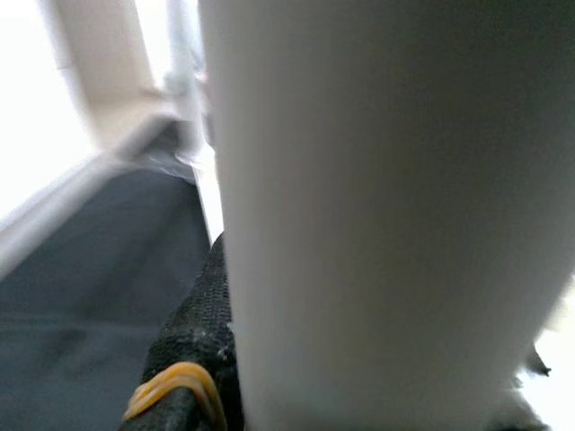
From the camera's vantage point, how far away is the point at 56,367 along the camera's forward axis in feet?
0.903

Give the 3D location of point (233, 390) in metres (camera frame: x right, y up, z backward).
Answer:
(-0.010, -0.034, -0.069)

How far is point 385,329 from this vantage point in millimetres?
59

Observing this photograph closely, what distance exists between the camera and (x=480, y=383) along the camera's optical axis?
0.065 metres

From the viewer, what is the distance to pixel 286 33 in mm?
48

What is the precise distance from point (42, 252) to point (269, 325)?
0.417 m

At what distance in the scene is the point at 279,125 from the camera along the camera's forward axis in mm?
51

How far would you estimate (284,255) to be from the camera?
0.058 metres

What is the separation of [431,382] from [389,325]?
16 mm

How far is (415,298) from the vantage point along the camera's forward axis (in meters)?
0.055

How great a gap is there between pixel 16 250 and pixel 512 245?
0.477 m

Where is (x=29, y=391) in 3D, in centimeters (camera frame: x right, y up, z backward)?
(-18.5, -12.9, -25.9)

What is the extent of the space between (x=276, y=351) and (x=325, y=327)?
0.012 meters

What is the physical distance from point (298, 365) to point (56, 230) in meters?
0.449

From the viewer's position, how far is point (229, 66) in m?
0.052

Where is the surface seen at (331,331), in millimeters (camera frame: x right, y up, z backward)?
(7, -20, -61)

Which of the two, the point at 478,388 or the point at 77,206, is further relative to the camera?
the point at 77,206

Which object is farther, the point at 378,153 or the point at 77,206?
the point at 77,206

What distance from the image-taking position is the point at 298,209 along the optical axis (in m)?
0.054

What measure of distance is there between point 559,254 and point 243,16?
5.8 centimetres

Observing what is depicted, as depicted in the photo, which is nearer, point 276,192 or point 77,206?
point 276,192
